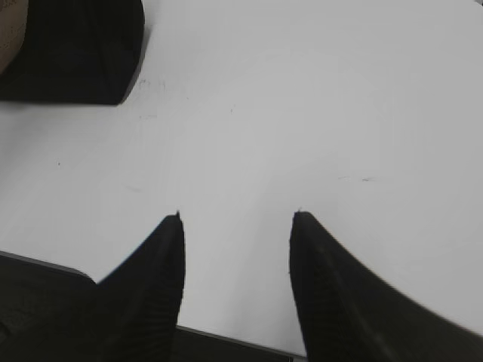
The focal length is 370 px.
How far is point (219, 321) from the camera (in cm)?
30.7
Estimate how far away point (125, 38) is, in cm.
42.8
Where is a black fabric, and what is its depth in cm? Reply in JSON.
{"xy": [79, 54], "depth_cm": 37.9}
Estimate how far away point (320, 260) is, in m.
0.09
